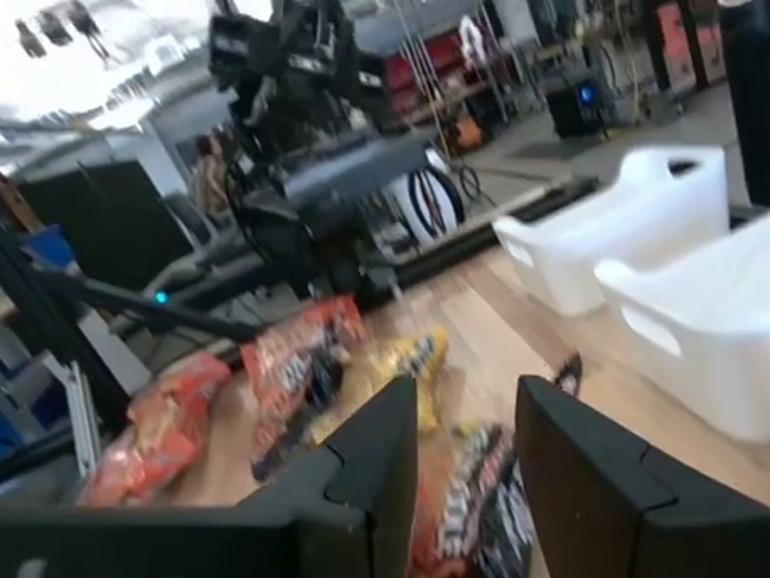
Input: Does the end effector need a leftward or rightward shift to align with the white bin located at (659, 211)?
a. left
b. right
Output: b
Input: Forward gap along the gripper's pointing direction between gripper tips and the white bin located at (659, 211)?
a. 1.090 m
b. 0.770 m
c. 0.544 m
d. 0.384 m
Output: d
